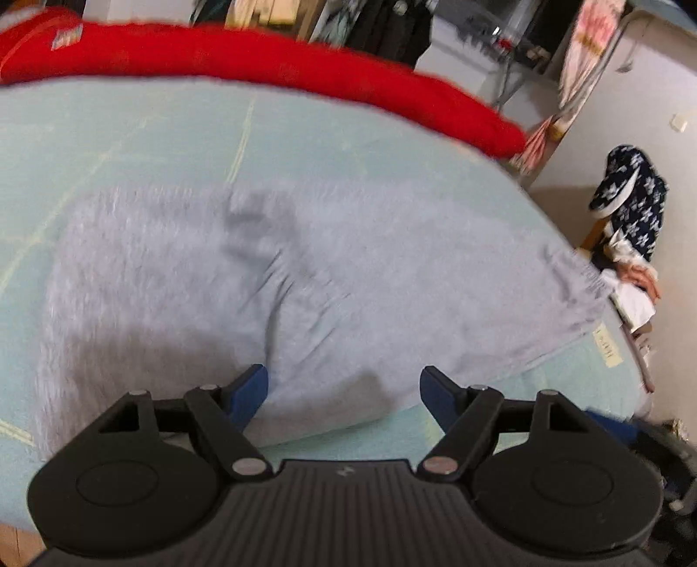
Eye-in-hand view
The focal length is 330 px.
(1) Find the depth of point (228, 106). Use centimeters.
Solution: about 46.2 cm
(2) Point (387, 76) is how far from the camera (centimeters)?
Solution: about 71.3 cm
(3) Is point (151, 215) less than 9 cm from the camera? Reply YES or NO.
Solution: NO
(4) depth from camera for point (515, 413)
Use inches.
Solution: about 3.5 in
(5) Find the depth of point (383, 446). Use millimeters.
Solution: about 186 mm
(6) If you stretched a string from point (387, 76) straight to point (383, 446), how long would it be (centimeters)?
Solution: about 84.9 cm
